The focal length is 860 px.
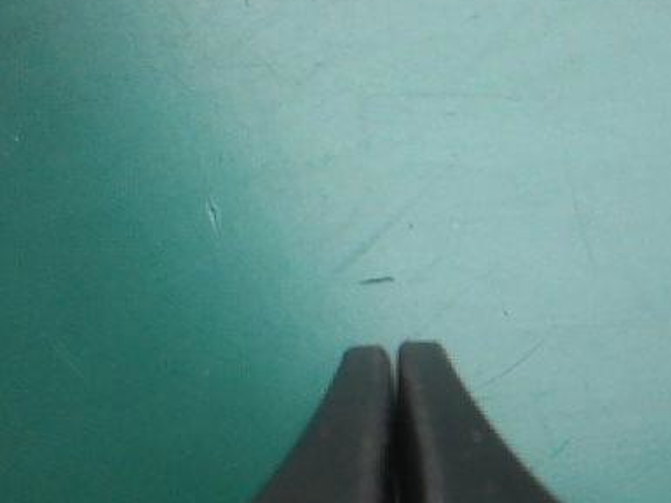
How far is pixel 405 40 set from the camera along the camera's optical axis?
0.258 metres

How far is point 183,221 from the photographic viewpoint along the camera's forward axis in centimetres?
25.3

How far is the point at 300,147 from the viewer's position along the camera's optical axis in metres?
0.254

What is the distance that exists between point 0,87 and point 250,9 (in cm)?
7.9

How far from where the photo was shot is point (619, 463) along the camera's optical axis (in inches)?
9.00

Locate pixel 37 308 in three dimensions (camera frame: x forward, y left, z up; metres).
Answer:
(0.251, 0.083, -0.016)

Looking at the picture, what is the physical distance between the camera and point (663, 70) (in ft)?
0.815

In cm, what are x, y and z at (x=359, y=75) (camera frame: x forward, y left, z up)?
(25.7, -0.7, 5.3)

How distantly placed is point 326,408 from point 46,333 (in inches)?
6.68

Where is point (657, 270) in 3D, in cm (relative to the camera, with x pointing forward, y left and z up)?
(23.7, -9.0, -0.5)

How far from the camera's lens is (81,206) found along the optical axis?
256 millimetres

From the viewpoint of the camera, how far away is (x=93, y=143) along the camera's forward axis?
10.24 inches

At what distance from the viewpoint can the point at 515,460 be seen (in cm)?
8.7

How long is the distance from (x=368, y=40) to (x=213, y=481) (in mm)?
134

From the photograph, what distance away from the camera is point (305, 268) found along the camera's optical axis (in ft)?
0.810

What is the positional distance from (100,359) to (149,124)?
7.0 centimetres

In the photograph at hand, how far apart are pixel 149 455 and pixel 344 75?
12.1cm

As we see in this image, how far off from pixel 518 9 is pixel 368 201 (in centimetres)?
7.6
